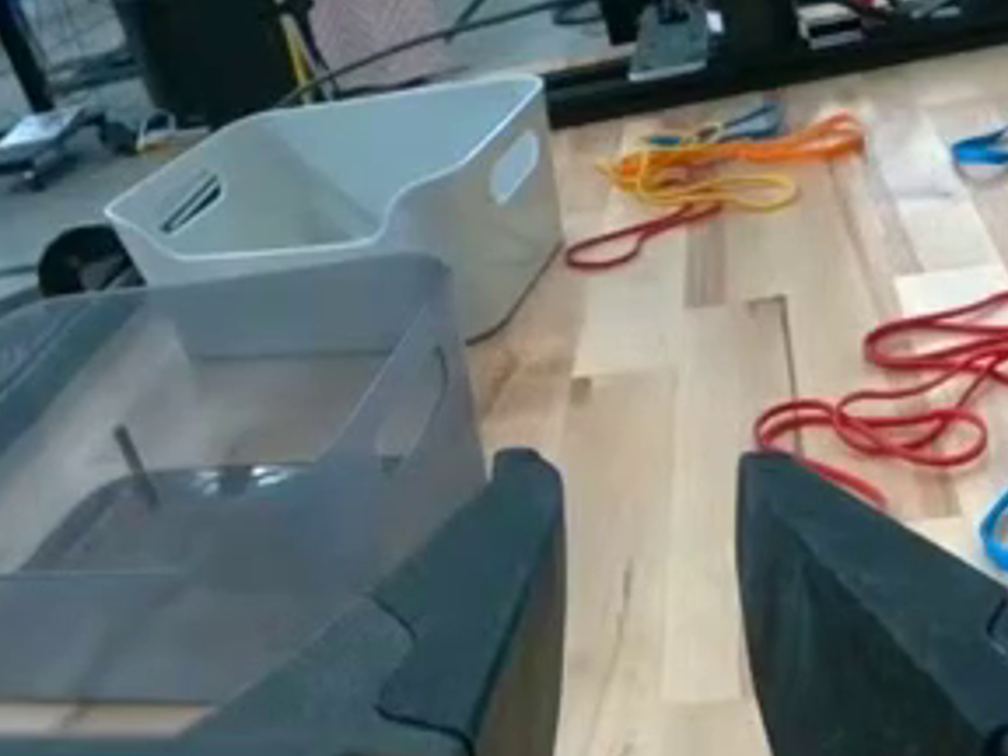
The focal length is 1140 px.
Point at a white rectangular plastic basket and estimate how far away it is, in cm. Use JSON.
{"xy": [302, 183], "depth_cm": 64.2}
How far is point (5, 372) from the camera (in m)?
0.43
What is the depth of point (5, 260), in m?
3.70
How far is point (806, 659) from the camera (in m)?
0.08
